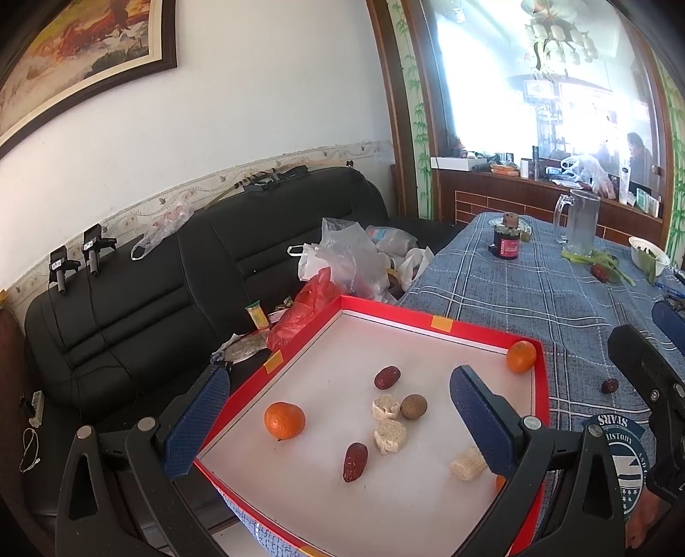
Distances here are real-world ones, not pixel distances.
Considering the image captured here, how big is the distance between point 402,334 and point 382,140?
5.286 ft

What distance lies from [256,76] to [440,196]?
1123 mm

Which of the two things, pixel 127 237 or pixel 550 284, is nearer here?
pixel 550 284

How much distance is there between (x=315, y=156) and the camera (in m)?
1.272

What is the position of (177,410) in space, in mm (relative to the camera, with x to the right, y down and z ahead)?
(-51, 38, 65)

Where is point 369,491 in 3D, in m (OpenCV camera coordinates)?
(0.021, 0.143, 0.148)

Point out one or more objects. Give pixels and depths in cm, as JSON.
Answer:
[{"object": "red tray", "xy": [437, 324], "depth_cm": 28.1}]

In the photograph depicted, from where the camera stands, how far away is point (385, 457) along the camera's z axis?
0.565ft

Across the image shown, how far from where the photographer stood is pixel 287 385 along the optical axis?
24.3 centimetres

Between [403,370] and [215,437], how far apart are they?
0.624 ft

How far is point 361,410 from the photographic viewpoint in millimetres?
214

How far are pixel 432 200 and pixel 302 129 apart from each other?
2.736ft

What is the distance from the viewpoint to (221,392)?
90mm

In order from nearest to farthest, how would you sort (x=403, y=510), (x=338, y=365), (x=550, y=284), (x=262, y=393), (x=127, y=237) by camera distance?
1. (x=403, y=510)
2. (x=262, y=393)
3. (x=338, y=365)
4. (x=550, y=284)
5. (x=127, y=237)

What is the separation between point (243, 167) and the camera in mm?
1059

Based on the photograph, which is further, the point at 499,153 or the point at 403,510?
the point at 499,153

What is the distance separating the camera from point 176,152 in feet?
2.748

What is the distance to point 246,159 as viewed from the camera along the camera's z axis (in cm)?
105.5
